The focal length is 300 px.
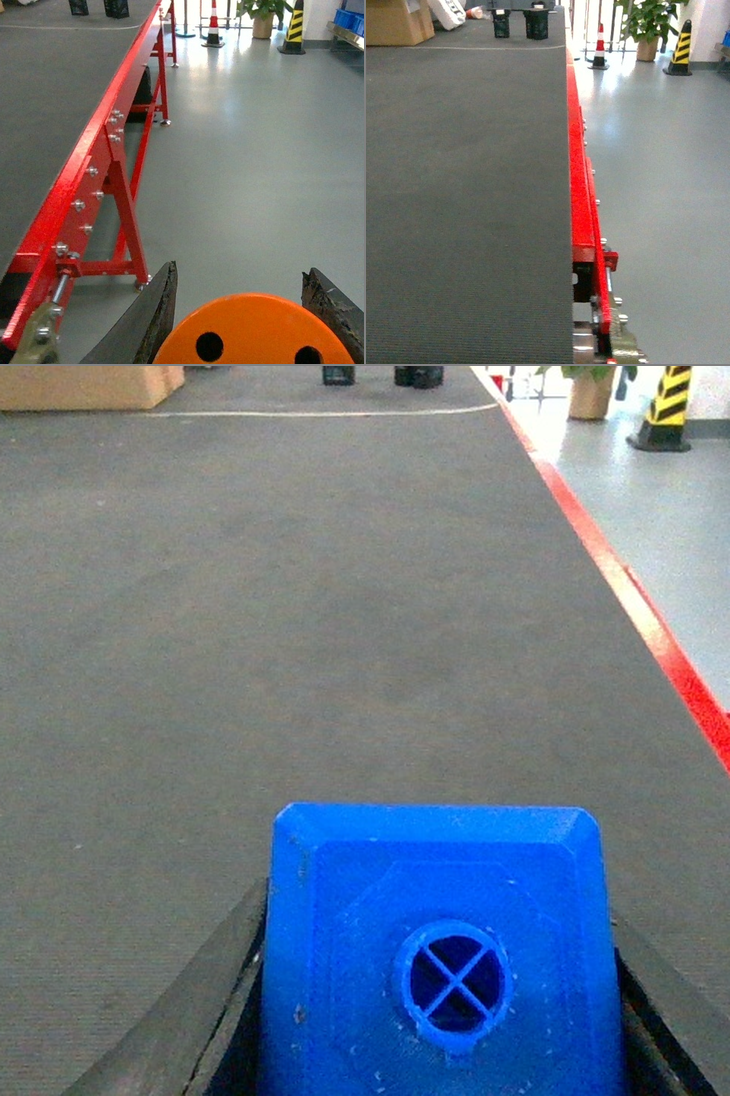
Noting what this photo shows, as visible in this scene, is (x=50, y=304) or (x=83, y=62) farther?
(x=83, y=62)

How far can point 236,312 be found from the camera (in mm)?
65

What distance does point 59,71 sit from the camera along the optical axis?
3.061 feet

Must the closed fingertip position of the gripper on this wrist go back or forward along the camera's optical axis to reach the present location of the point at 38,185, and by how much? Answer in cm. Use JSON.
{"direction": "forward", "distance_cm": 39.6}

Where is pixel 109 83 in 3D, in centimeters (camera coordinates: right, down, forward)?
(-19.5, -26.6, 84.6)

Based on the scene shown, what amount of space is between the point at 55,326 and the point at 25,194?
0.704 feet

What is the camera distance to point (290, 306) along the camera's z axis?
0.066 meters

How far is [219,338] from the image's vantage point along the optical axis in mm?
64

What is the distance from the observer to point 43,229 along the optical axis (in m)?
0.414

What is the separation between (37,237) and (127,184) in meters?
0.477

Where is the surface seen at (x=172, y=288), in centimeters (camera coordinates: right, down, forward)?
(-0.2, 2.6, 7.5)

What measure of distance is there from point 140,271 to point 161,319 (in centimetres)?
114.5

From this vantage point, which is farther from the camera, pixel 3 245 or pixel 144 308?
pixel 3 245

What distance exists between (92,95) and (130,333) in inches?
31.08

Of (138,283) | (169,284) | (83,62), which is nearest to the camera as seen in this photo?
(169,284)

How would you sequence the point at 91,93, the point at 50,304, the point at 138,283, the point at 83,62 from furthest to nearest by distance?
the point at 138,283 → the point at 83,62 → the point at 91,93 → the point at 50,304

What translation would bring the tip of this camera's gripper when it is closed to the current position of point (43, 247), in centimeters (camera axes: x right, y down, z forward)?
(-18.9, 5.7, 29.1)

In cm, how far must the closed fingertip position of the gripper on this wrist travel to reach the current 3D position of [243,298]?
3.4

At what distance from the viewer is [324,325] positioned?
0.064 m

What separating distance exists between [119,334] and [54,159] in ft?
1.763

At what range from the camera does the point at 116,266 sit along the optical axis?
1.159m

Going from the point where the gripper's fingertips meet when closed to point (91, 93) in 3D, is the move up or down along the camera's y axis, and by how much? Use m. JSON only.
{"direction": "up", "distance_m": 0.249}

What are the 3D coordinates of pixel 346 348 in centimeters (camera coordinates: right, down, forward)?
(3.4, 3.5, 6.0)

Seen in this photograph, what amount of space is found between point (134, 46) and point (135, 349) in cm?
119.5

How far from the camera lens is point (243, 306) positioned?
0.213ft

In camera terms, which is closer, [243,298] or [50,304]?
[243,298]

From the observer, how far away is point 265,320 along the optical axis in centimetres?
6.3
